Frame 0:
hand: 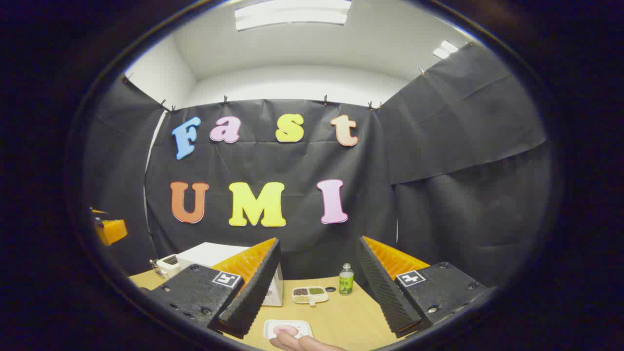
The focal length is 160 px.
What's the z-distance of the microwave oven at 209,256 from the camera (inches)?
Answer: 18.9
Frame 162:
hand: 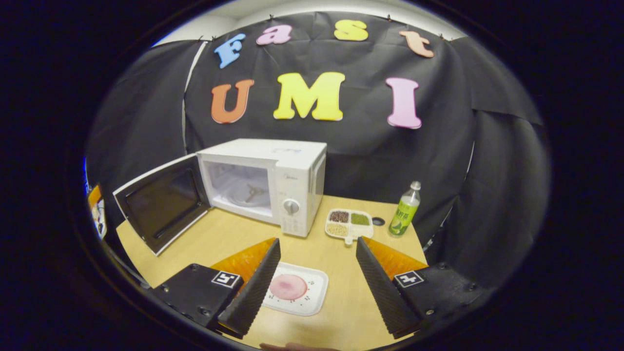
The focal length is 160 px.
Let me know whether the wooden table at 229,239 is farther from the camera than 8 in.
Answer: Yes
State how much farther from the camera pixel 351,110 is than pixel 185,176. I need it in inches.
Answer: 8.6
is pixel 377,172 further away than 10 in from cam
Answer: Yes
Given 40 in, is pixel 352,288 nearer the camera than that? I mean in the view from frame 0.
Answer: Yes
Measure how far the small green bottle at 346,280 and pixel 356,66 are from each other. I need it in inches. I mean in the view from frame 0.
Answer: 105.8
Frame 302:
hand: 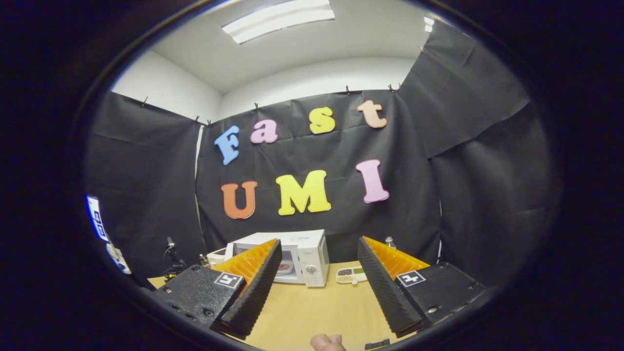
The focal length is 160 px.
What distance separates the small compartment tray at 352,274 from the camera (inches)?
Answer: 23.1
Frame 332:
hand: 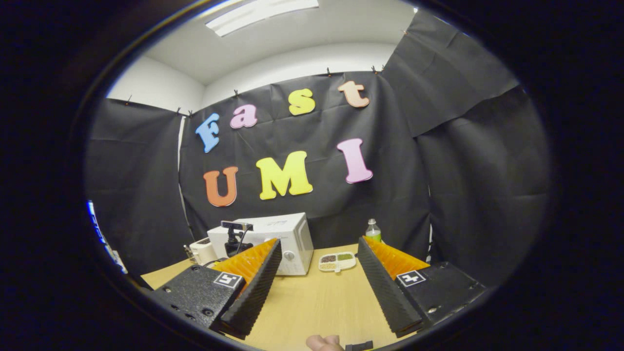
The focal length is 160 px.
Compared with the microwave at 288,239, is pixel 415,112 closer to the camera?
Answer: No
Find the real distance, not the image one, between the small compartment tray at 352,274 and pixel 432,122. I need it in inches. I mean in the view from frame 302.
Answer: 42.4
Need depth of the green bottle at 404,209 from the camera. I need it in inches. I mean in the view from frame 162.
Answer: 15.4
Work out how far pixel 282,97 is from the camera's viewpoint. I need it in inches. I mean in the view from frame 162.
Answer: 25.9
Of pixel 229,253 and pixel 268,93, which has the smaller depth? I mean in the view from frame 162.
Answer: pixel 229,253
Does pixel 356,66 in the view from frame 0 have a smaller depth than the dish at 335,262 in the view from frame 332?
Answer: No
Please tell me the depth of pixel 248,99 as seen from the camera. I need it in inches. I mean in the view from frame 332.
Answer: 39.8
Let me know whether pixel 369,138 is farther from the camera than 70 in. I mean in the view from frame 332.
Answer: No
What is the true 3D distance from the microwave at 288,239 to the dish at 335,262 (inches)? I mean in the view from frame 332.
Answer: 10.5
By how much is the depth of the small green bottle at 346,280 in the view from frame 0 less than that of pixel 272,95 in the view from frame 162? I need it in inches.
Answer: 5.4
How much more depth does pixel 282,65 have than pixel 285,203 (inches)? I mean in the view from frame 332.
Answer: 13.3
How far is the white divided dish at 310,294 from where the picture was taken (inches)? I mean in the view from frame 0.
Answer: 21.3
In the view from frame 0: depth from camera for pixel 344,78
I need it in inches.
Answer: 59.7
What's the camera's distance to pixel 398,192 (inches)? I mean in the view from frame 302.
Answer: 34.2
